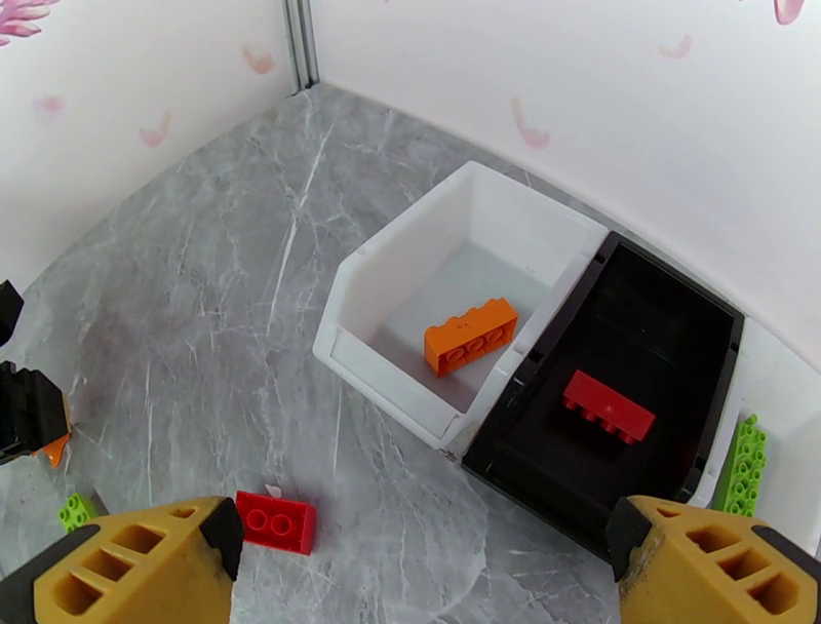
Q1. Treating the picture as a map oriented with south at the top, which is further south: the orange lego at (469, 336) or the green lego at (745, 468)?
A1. the orange lego

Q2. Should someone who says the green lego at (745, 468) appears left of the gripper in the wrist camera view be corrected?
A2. yes

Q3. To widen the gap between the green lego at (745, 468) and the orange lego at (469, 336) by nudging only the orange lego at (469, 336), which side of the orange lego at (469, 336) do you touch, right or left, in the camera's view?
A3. right

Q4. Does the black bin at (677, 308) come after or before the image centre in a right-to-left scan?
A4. before

